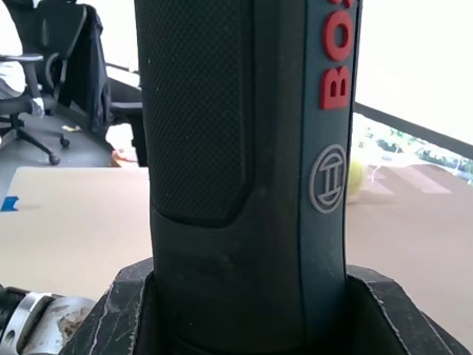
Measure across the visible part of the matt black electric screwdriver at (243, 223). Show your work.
Actual size ≈ 3.4 cm
Edges: (152, 223), (343, 223)
Size in the image = 343 − 152 = 191 px
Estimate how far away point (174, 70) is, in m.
0.062
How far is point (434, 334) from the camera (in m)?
0.064
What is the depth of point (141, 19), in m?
0.063
